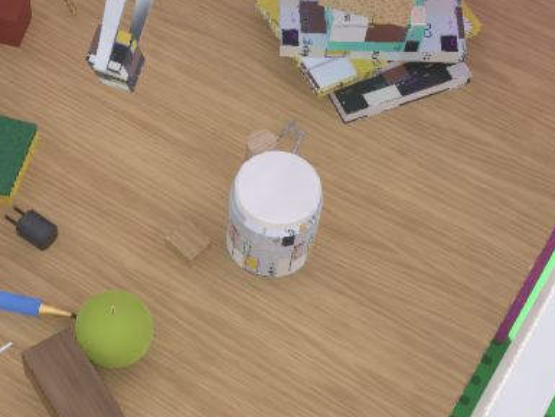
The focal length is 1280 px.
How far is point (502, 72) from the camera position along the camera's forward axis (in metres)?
1.384

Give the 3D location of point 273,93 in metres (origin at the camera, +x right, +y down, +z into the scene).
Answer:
(-0.005, -0.121, 1.345)

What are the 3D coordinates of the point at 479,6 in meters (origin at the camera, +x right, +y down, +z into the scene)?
(0.221, -0.222, 1.429)

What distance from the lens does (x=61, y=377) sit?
43.68 inches

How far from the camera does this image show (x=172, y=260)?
48.49 inches

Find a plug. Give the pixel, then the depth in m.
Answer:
[35,228], 1.207 m

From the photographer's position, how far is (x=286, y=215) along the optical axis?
1149mm

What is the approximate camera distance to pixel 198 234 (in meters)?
1.228

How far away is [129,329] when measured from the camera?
112.3 centimetres

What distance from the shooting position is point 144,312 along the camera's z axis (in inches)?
44.92

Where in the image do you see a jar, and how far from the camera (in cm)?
(273,214), 114.9 cm

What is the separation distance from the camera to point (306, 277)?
1.235 m
